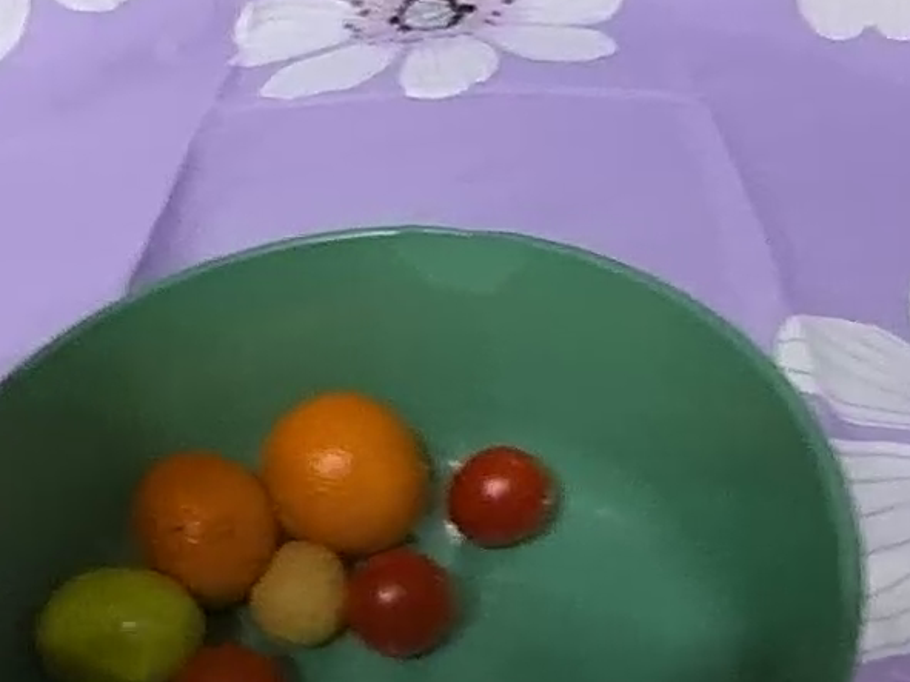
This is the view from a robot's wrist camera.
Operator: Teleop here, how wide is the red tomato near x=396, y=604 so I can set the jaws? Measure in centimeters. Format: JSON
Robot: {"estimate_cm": 2.7}
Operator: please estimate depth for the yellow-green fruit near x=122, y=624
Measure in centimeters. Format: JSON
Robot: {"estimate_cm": 22.0}
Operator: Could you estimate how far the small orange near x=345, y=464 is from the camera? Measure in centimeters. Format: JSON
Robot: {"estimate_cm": 24.5}
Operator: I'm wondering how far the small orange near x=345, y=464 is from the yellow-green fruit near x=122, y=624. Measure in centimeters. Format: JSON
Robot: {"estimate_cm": 7.0}
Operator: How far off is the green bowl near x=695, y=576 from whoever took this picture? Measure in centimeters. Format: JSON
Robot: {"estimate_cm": 23.2}
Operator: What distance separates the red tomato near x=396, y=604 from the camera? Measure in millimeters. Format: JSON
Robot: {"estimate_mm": 231}
